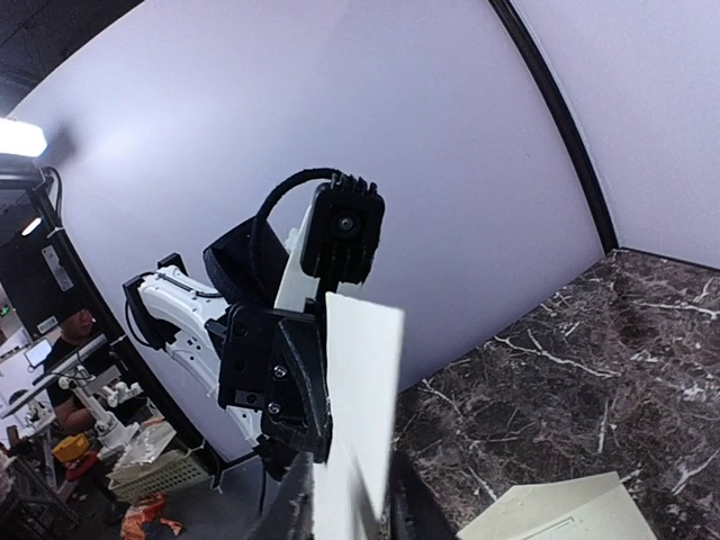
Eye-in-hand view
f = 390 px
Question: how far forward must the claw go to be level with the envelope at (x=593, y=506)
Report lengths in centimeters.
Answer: approximately 10 centimetres

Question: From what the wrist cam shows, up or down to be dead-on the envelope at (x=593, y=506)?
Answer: down

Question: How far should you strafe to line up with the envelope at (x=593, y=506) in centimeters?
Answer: 25 centimetres right

